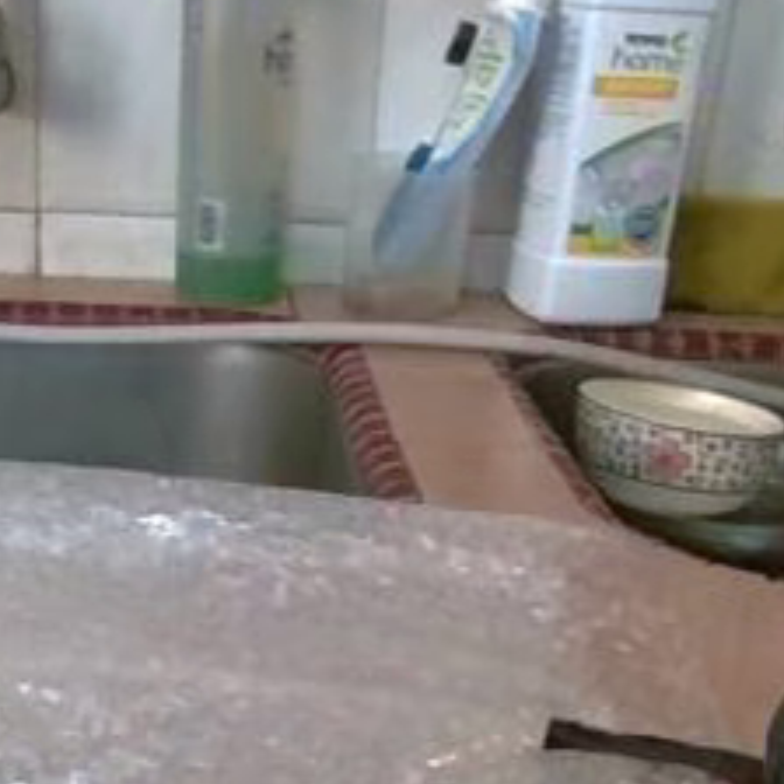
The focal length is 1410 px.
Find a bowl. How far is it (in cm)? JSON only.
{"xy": [673, 449], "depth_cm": 66.5}
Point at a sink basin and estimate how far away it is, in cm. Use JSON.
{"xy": [183, 411], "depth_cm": 76.7}
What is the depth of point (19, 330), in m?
0.752
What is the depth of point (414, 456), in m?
0.582
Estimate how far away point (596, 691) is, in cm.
37.0
